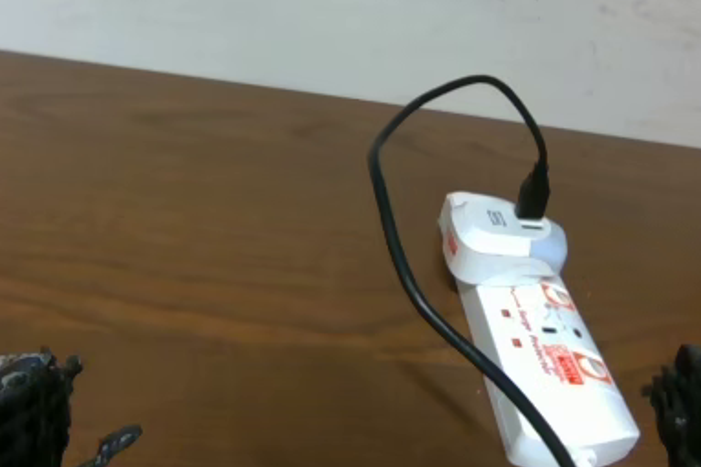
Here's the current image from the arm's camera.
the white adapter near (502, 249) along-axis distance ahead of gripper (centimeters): 22.6
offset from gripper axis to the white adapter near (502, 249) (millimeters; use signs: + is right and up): (84, -102)
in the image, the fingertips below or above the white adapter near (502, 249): below
